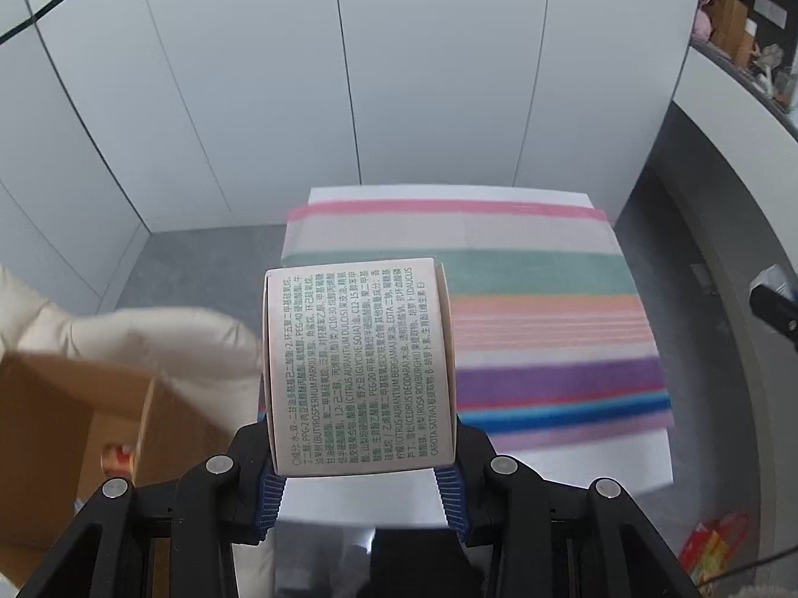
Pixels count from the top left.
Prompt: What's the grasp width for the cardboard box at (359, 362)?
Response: 4.6 cm

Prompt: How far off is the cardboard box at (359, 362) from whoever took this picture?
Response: 8.5 cm

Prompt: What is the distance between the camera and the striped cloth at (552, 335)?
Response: 44.6 cm

